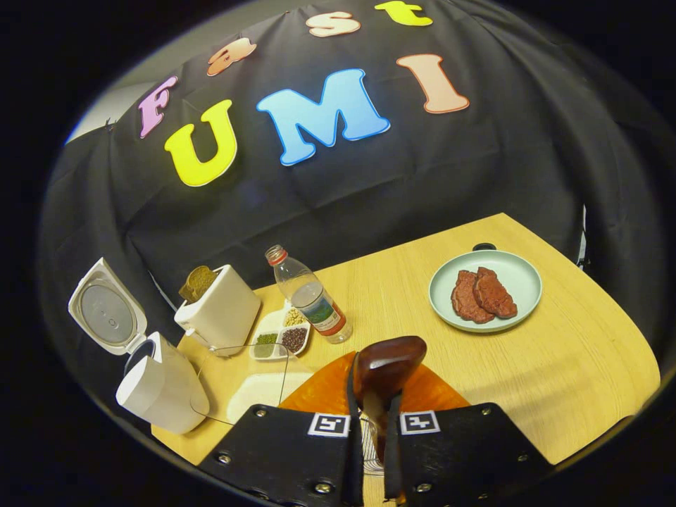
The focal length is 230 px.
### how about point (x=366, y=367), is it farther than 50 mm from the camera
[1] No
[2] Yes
2

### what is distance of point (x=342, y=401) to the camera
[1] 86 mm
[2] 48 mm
1

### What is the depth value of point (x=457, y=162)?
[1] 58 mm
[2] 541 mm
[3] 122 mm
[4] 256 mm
2

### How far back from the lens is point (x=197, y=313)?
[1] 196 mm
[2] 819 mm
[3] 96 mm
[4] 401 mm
4

